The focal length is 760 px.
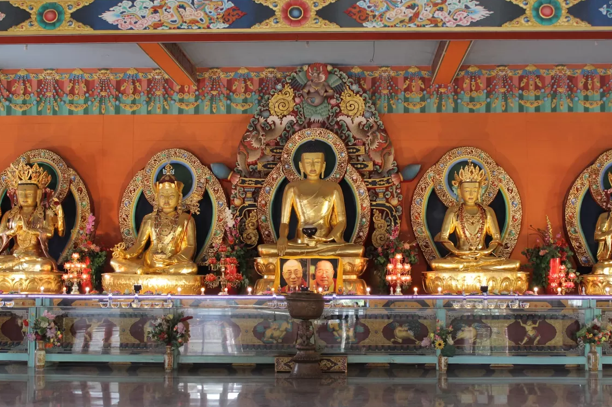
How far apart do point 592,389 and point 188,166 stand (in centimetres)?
601

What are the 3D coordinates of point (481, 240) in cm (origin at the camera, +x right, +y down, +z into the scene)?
(234, 49, 1004)

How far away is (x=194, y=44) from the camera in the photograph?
9.67 m

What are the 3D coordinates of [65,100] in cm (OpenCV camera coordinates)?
(-348, -149, 1102)

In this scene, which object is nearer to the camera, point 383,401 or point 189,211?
point 383,401

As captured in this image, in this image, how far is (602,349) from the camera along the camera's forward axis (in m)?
8.73

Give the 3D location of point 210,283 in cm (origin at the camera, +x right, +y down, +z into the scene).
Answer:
(-124, 103, 986)

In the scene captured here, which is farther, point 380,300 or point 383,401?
point 380,300

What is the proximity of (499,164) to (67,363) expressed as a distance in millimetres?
6246

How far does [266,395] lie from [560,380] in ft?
10.4

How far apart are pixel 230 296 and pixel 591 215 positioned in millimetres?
5116

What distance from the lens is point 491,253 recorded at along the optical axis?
9.86m

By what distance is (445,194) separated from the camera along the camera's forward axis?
1039cm

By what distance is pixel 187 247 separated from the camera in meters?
10.2

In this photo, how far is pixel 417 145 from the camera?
34.8ft

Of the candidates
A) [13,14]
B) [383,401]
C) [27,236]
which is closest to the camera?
[383,401]

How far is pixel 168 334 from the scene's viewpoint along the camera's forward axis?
8.62 metres

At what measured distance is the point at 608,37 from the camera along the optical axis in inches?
315

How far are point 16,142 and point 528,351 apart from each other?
760 cm

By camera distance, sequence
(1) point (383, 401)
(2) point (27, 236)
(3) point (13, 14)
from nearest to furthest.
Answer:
(1) point (383, 401) < (3) point (13, 14) < (2) point (27, 236)

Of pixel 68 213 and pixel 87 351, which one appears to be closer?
pixel 87 351

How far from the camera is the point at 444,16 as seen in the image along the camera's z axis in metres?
7.81

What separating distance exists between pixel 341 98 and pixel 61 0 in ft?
13.2
